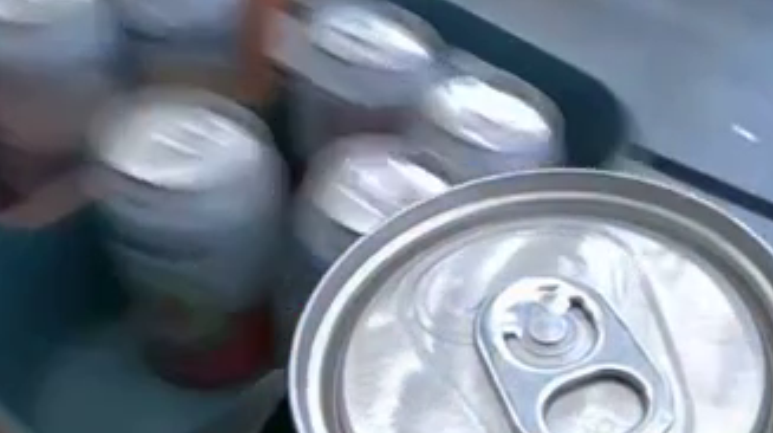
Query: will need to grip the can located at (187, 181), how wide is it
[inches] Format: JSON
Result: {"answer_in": 2.4}
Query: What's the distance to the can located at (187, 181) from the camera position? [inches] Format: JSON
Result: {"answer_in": 10.9}
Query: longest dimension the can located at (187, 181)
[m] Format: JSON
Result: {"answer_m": 0.123}
